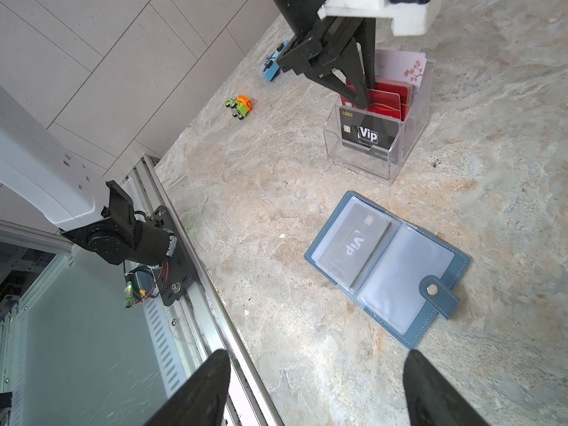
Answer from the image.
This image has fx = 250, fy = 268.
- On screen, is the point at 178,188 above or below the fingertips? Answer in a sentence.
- In the photo, the point at 178,188 is above the fingertips.
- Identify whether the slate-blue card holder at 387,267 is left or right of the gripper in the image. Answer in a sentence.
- The slate-blue card holder at 387,267 is positioned to the gripper's right.
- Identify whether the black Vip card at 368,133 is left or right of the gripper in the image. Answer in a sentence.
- The black Vip card at 368,133 is positioned to the gripper's right.
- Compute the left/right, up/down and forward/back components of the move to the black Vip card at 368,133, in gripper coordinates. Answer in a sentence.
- Using the gripper's own axes, the move from the fingertips to the black Vip card at 368,133 is 0.076 m right, 0.042 m up and 0.265 m forward.
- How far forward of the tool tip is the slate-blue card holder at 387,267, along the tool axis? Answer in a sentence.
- Looking down the gripper's axis, the fingertips are behind the slate-blue card holder at 387,267 by 0.158 m.
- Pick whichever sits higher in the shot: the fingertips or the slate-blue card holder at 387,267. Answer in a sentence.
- In the shot, the slate-blue card holder at 387,267 appears higher than the fingertips.
